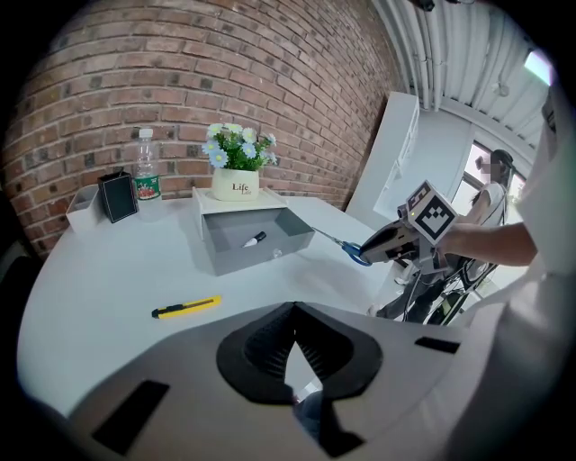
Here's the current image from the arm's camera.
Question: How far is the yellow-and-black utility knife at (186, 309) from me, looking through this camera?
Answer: around 14.7 cm

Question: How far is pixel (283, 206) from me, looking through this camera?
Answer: around 39.3 cm

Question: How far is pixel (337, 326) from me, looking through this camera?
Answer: around 6.4 cm

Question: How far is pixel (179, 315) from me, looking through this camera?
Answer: around 14.1 cm

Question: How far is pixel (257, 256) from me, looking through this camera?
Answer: around 25.5 cm

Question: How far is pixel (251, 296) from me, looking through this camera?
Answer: around 20.7 cm

